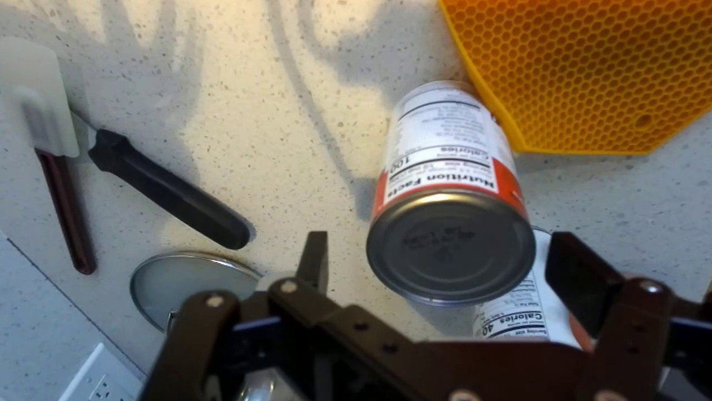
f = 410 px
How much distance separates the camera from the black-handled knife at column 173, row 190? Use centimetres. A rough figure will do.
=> Roughly 32 centimetres from the viewpoint.
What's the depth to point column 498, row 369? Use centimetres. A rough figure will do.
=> The camera is 9 centimetres from point column 498, row 369.
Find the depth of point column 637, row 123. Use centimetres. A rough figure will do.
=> The camera is 24 centimetres from point column 637, row 123.
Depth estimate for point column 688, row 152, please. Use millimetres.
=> Looks like 257 millimetres.
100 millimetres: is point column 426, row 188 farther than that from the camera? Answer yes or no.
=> yes
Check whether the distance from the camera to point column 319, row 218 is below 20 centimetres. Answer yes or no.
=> no
